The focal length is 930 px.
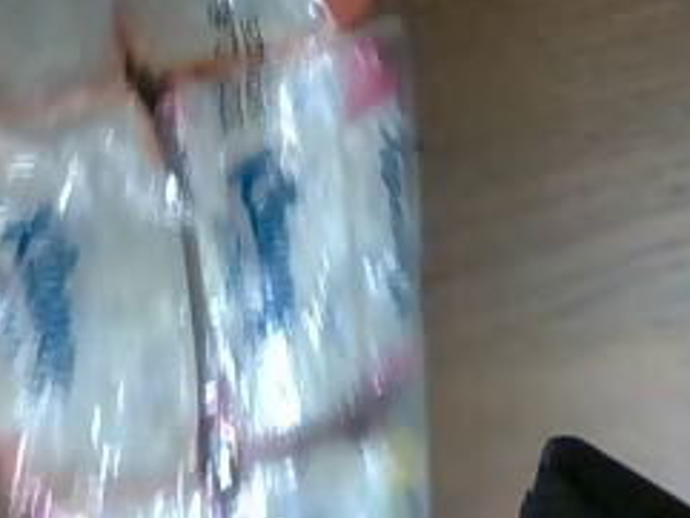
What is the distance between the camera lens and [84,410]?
11.8 centimetres

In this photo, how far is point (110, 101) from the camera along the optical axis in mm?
104

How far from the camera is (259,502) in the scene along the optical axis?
129 mm

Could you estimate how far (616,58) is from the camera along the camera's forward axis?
0.188 m

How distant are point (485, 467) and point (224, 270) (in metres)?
0.121

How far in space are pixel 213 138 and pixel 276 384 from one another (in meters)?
0.034

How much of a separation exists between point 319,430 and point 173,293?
2.9 cm

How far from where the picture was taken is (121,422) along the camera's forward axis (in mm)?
119

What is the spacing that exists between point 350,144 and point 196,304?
28 millimetres

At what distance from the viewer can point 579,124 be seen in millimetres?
191

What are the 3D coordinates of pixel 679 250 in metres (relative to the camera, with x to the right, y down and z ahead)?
(0.067, -0.003, 0.207)

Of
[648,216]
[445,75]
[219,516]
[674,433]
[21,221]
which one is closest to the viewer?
[21,221]

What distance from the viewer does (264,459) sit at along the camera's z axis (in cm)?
12.7

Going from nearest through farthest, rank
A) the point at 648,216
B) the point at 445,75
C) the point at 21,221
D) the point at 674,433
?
the point at 21,221, the point at 445,75, the point at 648,216, the point at 674,433

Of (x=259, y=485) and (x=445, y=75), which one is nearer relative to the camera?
(x=259, y=485)

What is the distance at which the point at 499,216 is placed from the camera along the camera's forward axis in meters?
0.196

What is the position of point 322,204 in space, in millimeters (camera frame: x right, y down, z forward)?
(-3, -7, 118)

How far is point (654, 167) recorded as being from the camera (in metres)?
0.198

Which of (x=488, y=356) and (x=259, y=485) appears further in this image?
(x=488, y=356)

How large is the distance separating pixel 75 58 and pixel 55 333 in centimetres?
3.4

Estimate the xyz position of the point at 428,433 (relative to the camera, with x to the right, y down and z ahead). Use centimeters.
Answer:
(1.7, 3.7, 21.2)

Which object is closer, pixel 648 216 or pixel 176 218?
pixel 176 218

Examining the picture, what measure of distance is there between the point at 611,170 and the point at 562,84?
0.021 m
